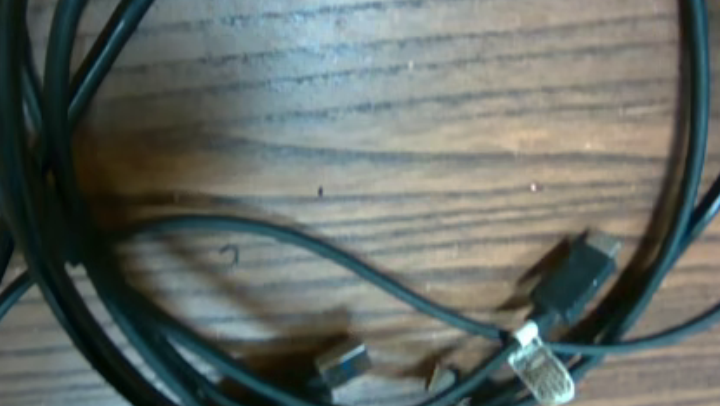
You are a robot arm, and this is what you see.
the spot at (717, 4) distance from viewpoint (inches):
6.1
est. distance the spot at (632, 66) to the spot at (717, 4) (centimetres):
2.8
